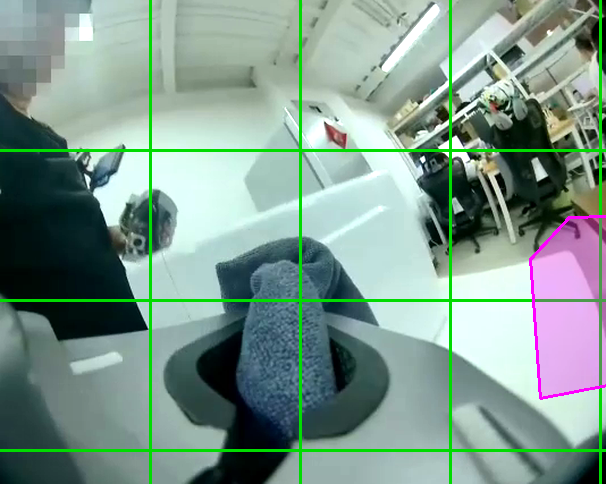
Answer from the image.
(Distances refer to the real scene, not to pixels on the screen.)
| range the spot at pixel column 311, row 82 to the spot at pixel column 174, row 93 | 142.1 cm. |
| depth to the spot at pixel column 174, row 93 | 93.0 cm. |
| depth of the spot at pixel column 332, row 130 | 68.4 cm. |
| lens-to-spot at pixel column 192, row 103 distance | 99.9 cm. |
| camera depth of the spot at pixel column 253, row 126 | 120.7 cm. |
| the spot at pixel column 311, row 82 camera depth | 143.2 cm. |
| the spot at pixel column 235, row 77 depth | 123.1 cm. |
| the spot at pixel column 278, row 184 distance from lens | 76.2 cm. |
